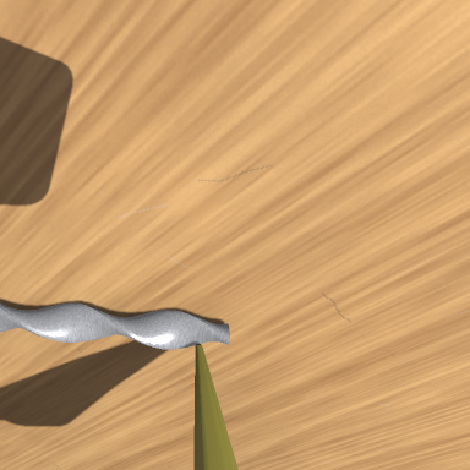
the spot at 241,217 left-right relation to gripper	right
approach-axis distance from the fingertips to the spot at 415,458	0.01 m
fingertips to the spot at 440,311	0.11 m
